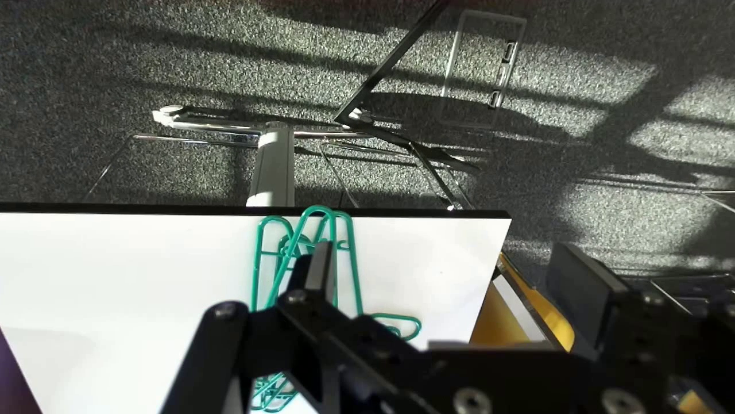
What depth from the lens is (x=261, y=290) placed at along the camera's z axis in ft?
1.945

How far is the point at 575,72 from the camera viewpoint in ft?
4.229

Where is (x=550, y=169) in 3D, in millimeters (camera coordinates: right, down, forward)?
(705, -139, 1468)

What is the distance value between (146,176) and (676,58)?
5.863 feet

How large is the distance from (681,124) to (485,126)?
771 mm

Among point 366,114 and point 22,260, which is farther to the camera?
point 366,114

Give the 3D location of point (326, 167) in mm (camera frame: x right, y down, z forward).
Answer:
(-119, -132, 1332)

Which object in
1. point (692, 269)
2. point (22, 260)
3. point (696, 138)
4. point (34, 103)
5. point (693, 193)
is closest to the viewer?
point (22, 260)

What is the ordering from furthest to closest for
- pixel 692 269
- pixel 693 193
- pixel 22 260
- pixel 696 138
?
pixel 692 269, pixel 693 193, pixel 696 138, pixel 22 260

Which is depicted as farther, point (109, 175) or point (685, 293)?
point (685, 293)

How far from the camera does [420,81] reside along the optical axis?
122.8cm

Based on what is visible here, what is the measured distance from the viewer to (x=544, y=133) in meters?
1.385

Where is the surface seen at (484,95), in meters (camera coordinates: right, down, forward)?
(0.400, -0.361, 1.281)

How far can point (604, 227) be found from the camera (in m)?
1.663

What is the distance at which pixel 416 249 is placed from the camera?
1.988 feet

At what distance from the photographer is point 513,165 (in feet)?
4.705

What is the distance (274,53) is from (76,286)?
2.644ft

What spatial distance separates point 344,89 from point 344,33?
0.159 m

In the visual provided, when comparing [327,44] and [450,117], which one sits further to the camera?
[450,117]

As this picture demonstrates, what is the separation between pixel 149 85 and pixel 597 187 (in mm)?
1612

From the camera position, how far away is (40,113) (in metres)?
1.111

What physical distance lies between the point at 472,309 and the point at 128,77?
108.3 cm

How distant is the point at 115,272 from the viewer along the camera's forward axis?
1.789ft
